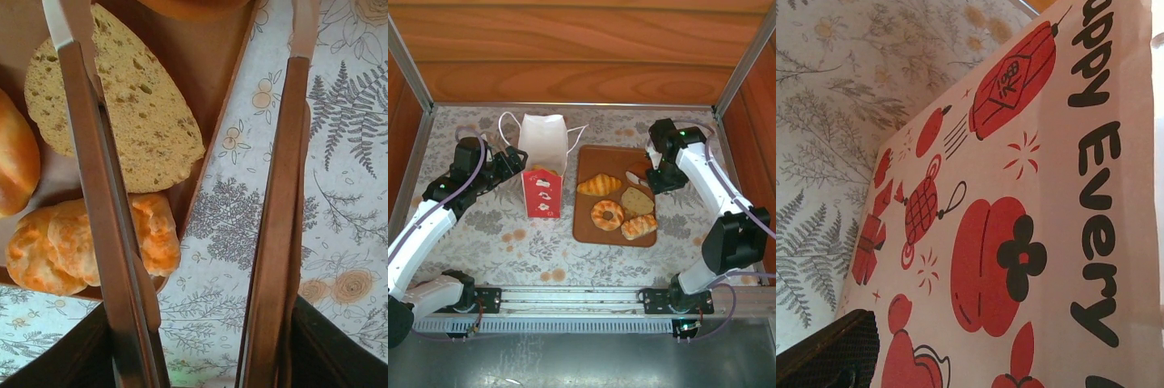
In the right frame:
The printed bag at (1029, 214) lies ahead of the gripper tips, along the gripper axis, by 43 millimetres.
